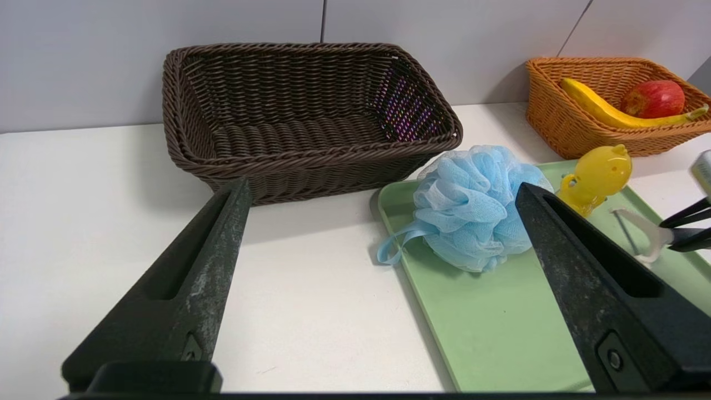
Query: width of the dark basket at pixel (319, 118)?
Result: About 19.1 centimeters, judging by the image.
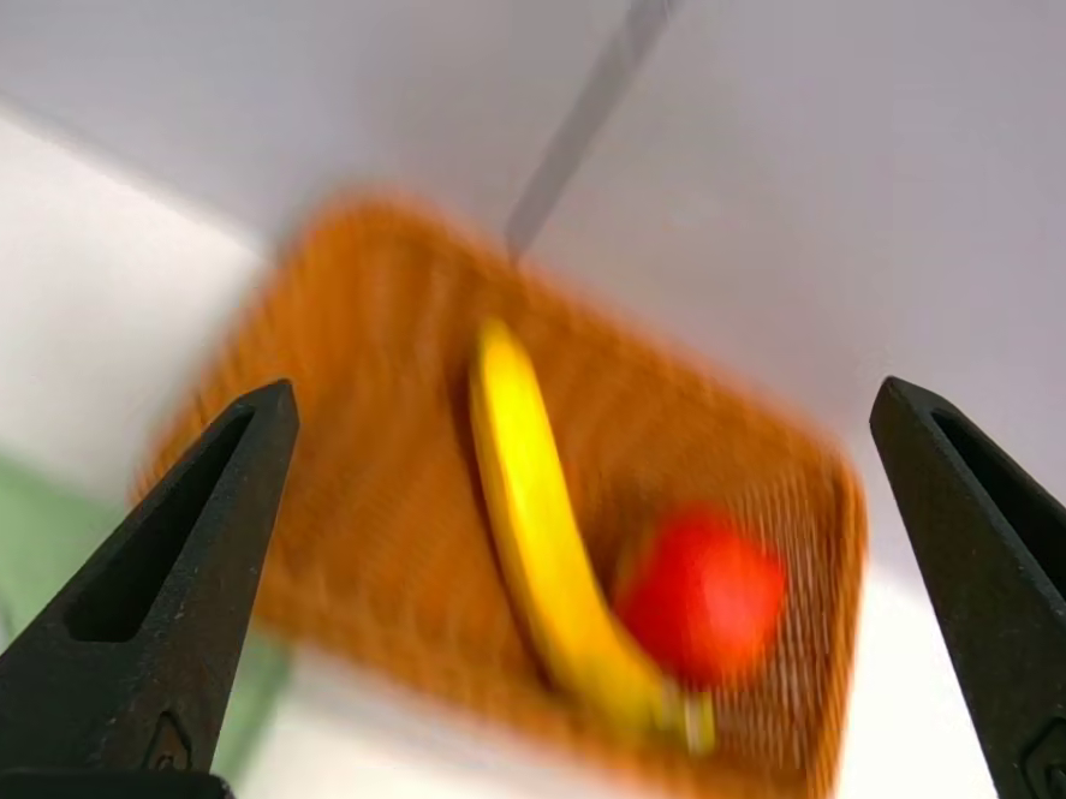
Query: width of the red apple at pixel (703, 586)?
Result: About 6.5 centimeters, judging by the image.
